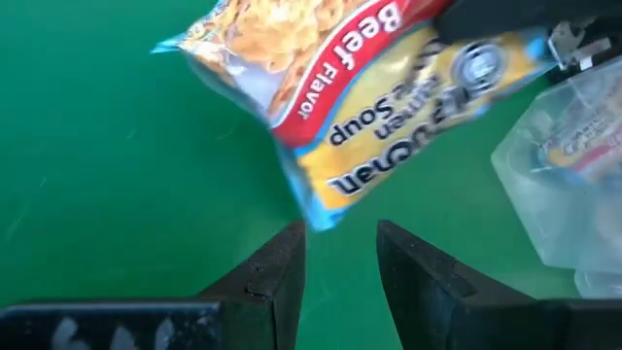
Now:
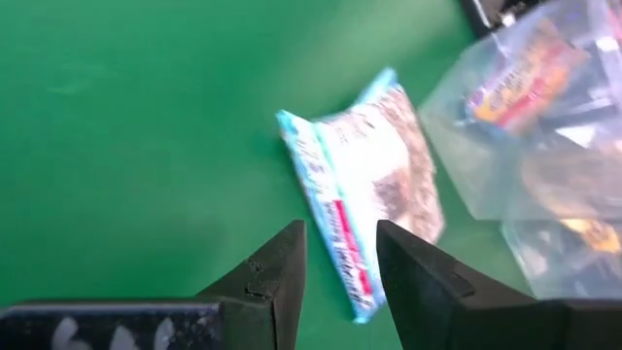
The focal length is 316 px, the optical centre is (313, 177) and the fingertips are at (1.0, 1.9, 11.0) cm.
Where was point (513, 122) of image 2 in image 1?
[590, 167]
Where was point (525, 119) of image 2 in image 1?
[603, 165]
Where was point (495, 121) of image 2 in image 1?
[569, 165]
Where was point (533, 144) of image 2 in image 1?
[613, 193]
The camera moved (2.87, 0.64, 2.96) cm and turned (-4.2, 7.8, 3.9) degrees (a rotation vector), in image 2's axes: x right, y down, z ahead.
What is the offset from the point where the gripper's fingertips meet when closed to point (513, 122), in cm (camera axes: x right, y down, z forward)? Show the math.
Match in image 1: (590, 167)
Lens distortion: small
Corrected for the turn = (590, 167) rotated by (4.2, -7.8, -3.9) degrees = (521, 130)
Disparity in x = 521 - 513 = 8 px, too small to triangulate
Depth by eye ≈ 28.3 cm
Right of the camera ≈ 18.1 cm
Down from the camera ≈ -5.1 cm
Offset = (right, down, depth) - fingertips = (18.1, -5.1, 28.3) - (1.0, 1.9, 11.0) = (17.1, -7.0, 17.3) cm
Is that point where the fingertips would close? no
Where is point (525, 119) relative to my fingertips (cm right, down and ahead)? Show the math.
Match in image 1: (603, 165)
Lens distortion: small, but the point shifts too little to triangulate reliably
Depth by eye ≈ 27.5 cm
Right of the camera ≈ 18.7 cm
Down from the camera ≈ -5.2 cm
Offset = (right, down, depth) - fingertips = (18.7, -5.2, 27.5) - (1.0, 1.9, 11.0) = (17.7, -7.1, 16.5) cm
Is that point where the fingertips would close? no
